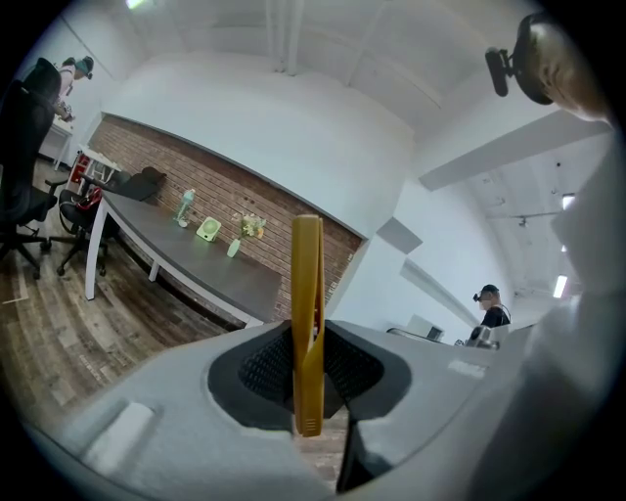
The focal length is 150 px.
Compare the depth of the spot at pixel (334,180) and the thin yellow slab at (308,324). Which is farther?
The spot at pixel (334,180).
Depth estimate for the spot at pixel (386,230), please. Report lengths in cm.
118.6 cm.
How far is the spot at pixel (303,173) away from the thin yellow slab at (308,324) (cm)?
131.3 cm.
